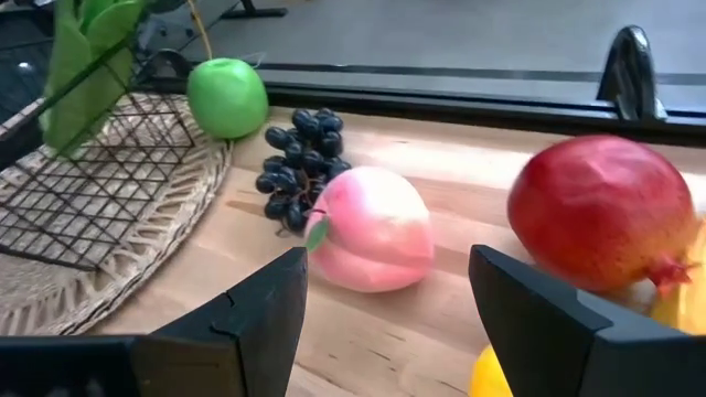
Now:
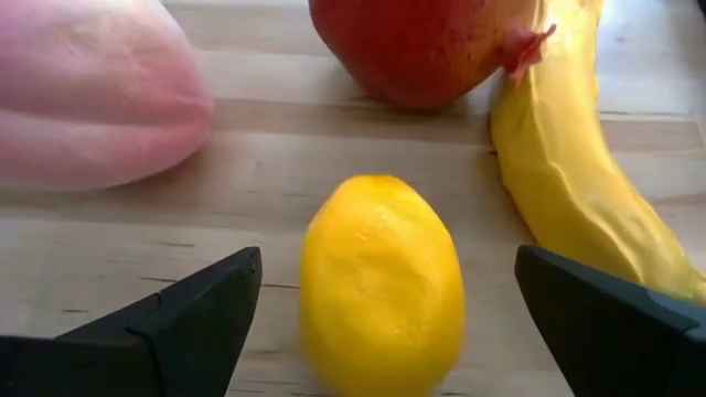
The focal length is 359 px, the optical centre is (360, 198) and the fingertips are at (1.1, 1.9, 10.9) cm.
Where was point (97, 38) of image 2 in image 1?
[395, 225]
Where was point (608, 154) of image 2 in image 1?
out of view
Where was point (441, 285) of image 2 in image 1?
out of view
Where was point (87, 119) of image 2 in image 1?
[379, 261]
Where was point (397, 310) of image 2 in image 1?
out of view
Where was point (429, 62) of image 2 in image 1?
[586, 266]
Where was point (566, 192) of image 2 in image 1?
out of view
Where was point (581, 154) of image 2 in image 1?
out of view
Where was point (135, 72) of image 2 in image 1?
[404, 241]
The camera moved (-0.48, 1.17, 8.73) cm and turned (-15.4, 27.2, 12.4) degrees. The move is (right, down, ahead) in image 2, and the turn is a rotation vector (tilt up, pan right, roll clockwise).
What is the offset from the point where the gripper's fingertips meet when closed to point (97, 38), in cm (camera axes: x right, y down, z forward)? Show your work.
In image 1: (395, 225)
Lens distortion: small
With the camera's turn undone = (395, 225) rotated by (15.4, -27.2, -12.4) degrees = (211, 136)
Parallax in x = 211 - 97 = 114 px
Pixels from centre = 211 - 360 = -149 px
Depth = (focal length * move right - pixels from centre * move ahead) / parallax = (359 * (-0.48) - (-149) * 8.73) / 114 = (-172.32 - (-1300.77)) / 114 = 1128.45 / 114 = 9.9 cm
Right of the camera: about -7.4 cm
Down from the camera: about -4.5 cm
From the fingertips = (right, down, depth) - fingertips = (-7.4, -4.5, 9.9) - (1.1, 1.9, 10.9) = (-8.5, -6.4, -1.0) cm
Between the fingers? no
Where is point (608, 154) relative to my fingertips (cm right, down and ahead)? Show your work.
In image 1: out of view, so can't triangulate
Depth by eye: about 11.9 cm
Right of the camera = (x - centre x) * depth / focal length = (608 - 360) * 11.9 / 359 = 8.2 cm
Down from the camera = (y - centre y) * depth / focal length = (154 - 198) * 11.9 / 359 = -1.5 cm
From the fingertips = (right, down, depth) - fingertips = (8.2, -1.5, 11.9) - (1.1, 1.9, 10.9) = (7.1, -3.4, 1.0) cm
Between the fingers? no
